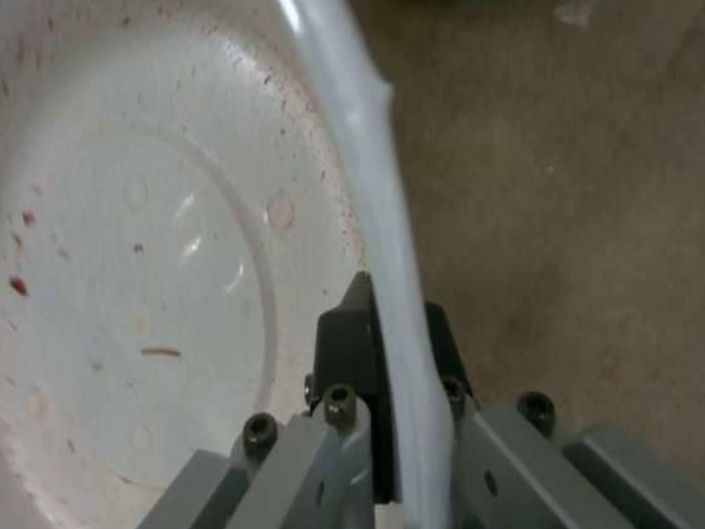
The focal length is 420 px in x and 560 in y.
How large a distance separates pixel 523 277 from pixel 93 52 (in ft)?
2.01

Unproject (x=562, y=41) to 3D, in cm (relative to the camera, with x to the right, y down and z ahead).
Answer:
(30.0, -23.8, 60.0)

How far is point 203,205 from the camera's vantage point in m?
0.17

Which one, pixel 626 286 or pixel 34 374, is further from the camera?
pixel 626 286

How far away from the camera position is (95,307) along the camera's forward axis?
178 mm

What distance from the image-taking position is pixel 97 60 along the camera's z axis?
6.57 inches

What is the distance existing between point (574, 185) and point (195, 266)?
60.6 centimetres

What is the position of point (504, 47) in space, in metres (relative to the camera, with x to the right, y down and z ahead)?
(0.224, -0.240, 0.621)

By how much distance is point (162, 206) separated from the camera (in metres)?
0.17

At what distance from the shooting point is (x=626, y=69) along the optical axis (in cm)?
58.6

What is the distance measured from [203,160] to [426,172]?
0.54 meters

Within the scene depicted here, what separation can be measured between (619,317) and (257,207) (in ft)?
2.07

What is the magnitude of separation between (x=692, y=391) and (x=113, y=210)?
0.75m

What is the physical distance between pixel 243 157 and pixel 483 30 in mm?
558

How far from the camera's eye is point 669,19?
1.841ft

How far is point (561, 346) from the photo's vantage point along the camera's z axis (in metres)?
0.65

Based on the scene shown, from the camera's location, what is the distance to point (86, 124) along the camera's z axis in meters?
0.17

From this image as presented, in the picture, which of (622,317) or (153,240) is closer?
(153,240)

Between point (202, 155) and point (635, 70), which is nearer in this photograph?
point (202, 155)

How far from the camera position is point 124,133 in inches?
6.64

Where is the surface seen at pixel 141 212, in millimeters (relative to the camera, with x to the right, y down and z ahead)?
(-88, -16, 171)
